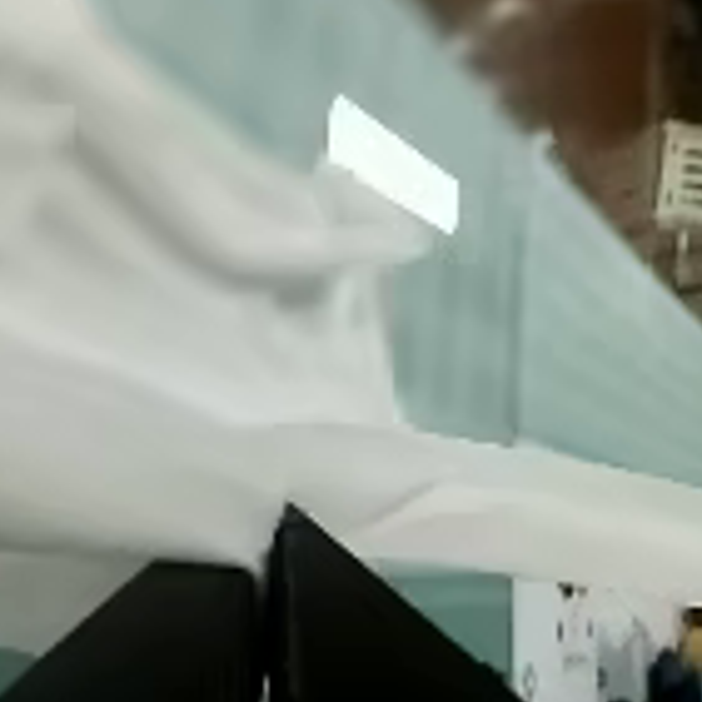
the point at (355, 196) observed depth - 75.9 cm
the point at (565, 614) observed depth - 109.5 cm
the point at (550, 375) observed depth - 106.5 cm
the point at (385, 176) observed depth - 80.2 cm
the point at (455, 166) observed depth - 91.1 cm
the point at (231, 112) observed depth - 63.9 cm
